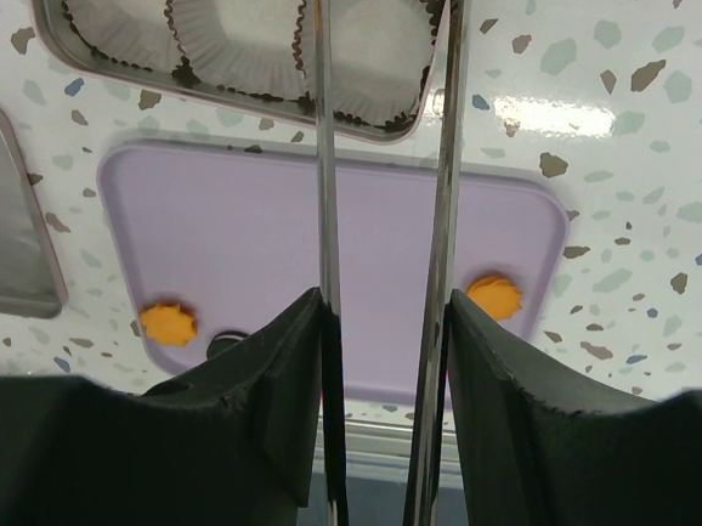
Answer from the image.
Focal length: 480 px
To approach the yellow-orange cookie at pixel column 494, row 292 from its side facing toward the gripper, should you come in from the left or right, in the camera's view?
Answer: left
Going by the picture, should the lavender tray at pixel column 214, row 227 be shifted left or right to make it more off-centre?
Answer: left
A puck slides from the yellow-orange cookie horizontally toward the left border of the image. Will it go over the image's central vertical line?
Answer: yes
